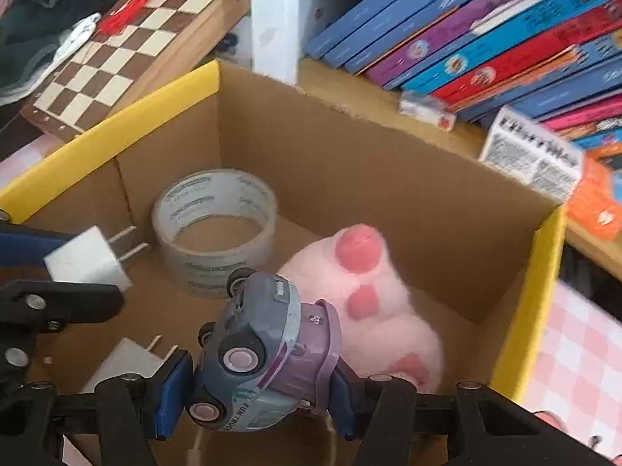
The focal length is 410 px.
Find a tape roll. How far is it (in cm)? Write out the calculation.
Position in the image: (216, 193)
Edges: (166, 265), (268, 187)
Apparent span = √((268 − 166)² + (265 − 187)²) = 128 px
True span ≈ 8.7 cm
Distance = focal length × true span / apparent span = 410 × 8.7 / 128 = 27.9 cm
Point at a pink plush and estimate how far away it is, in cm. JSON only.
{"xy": [347, 270], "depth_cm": 19.5}
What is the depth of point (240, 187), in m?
0.29
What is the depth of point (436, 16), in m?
0.30
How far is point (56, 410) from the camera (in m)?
0.08
